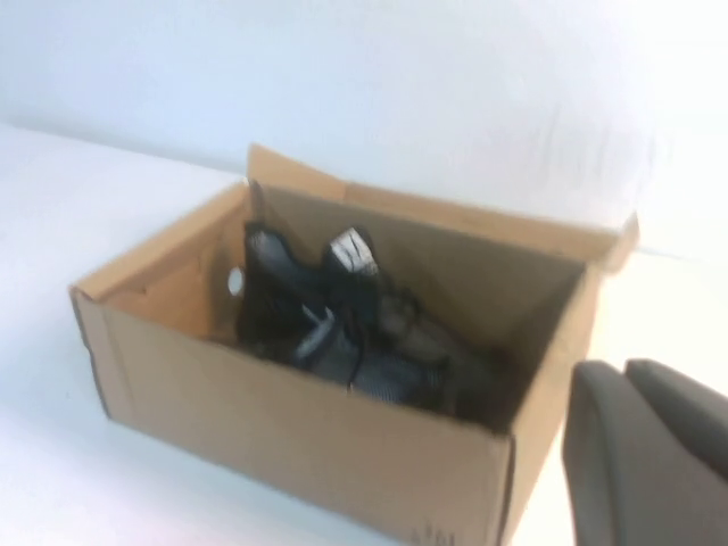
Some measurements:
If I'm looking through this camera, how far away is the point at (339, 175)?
880 mm.
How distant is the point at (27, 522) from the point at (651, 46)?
642 mm.
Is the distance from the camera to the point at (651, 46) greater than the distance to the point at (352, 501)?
Yes.
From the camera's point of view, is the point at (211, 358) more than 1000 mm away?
No.
